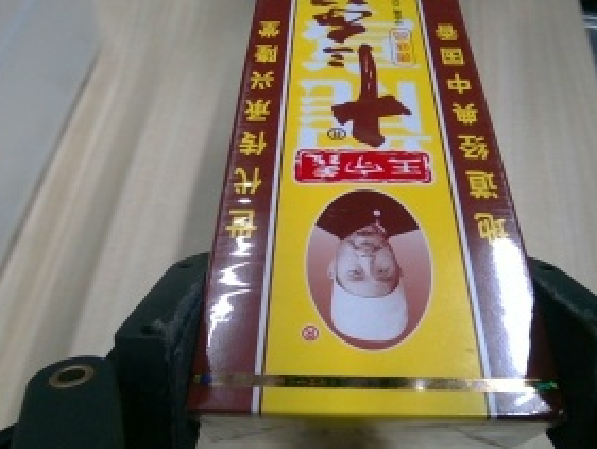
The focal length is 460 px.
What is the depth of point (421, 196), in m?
0.087
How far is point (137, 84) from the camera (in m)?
0.197
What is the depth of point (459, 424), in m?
0.068
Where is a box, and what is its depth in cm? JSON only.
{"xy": [372, 335], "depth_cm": 7.2}
